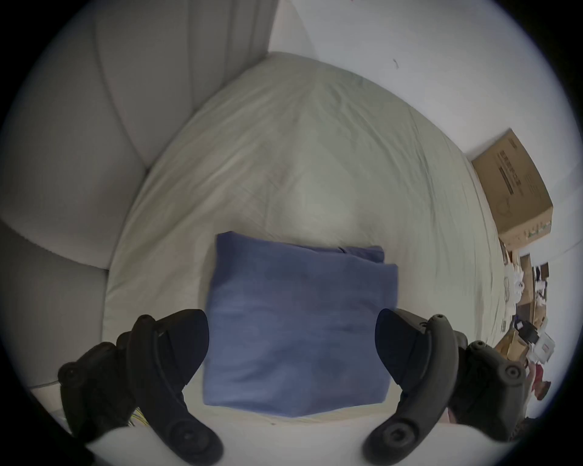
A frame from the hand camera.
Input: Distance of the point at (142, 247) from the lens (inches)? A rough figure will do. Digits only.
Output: 7
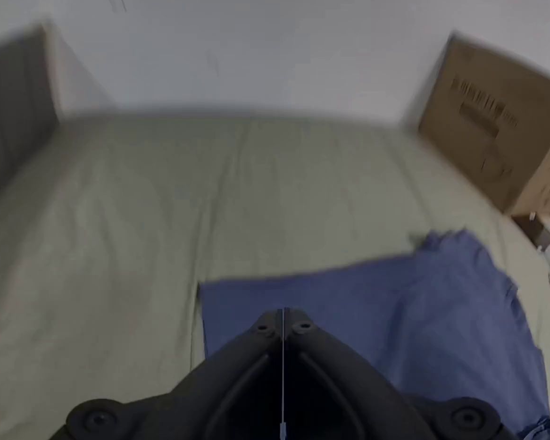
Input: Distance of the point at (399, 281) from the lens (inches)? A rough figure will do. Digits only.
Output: 18
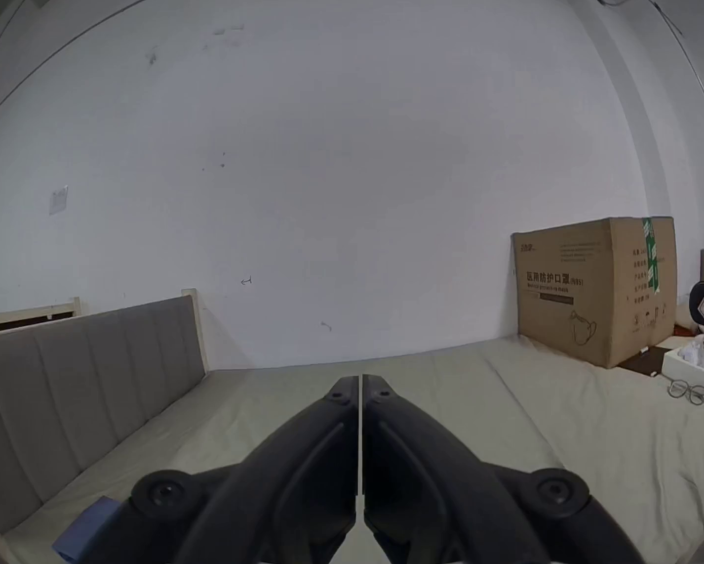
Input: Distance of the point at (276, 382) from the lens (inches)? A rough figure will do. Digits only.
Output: 40
